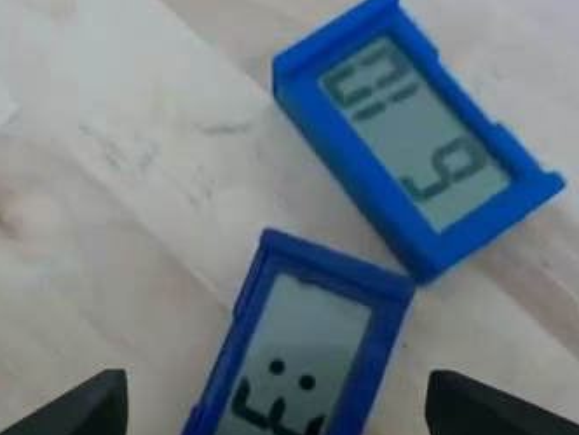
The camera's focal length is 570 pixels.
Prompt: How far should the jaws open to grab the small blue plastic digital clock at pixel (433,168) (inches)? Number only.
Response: 1.3

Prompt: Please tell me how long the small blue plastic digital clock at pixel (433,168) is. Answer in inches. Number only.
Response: 2.4

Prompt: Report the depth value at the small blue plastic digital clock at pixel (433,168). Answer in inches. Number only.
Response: 4.9

